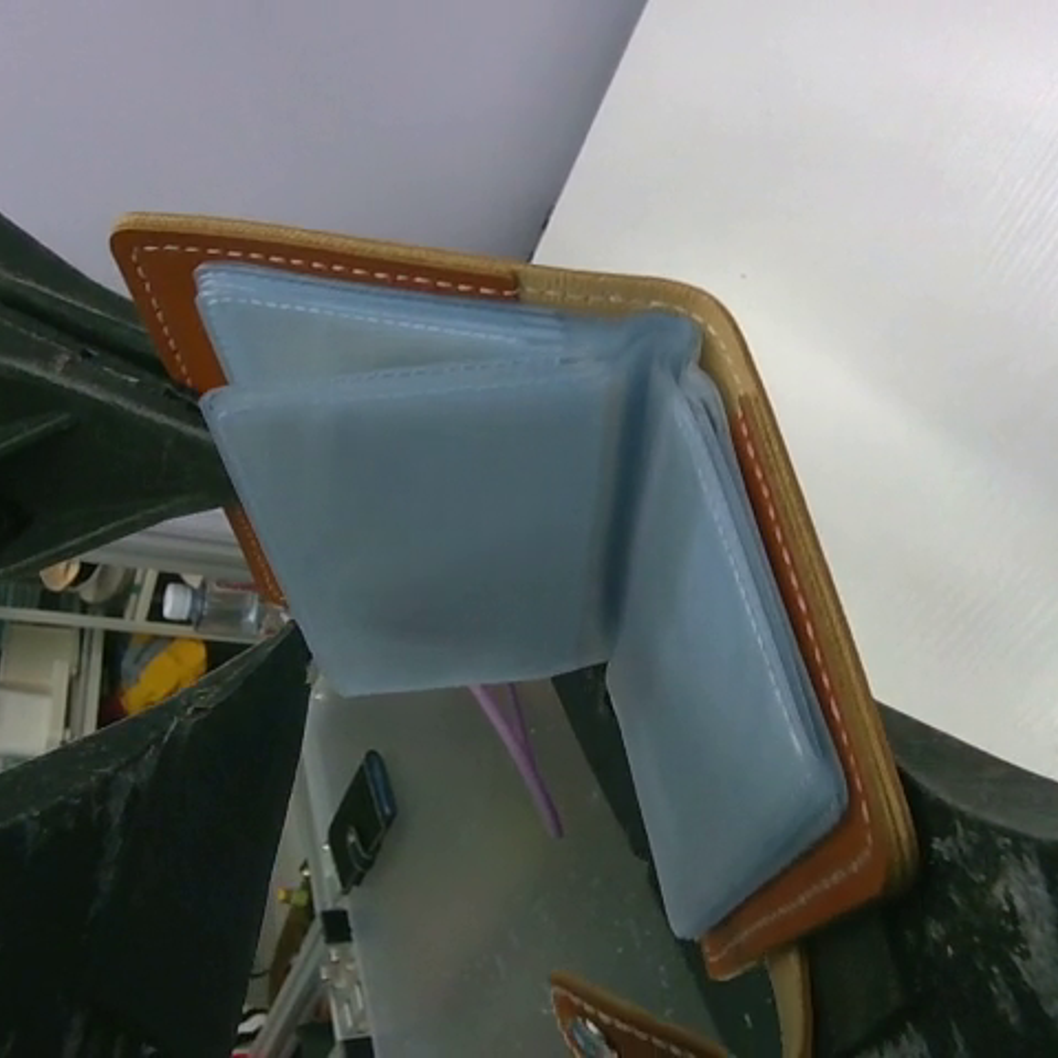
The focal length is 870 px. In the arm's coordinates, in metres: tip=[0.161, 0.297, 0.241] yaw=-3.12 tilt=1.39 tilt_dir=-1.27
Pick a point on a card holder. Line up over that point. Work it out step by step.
Card holder: pixel (494, 494)
Spot straight below the gripper: (521, 648)
Error right in the image ≈ 0.027 m, after correcting for the viewing angle (in raw pixels, the point is left of the landing spot)
Error up in the image ≈ 0.013 m
Image right, in the arm's axes = (cos(yaw), sin(yaw)) = (cos(-3.12), sin(-3.12)) = (-1.000, -0.022)
Image up, in the arm's axes = (-sin(yaw), cos(yaw)) = (0.022, -1.000)
Move = error right × image right + error up × image up = 0.027 × (-1.000, -0.022) + 0.013 × (0.022, -1.000) = (-0.027, -0.014) m
New position = tip + move = (0.161, 0.297) + (-0.027, -0.014) = (0.134, 0.283) m
Distance to move = √((-0.027)² + (-0.014)²) = 0.030 m
Lined up to begin with (within 0.02 m)? 0.030 ≥ 0.02, so no
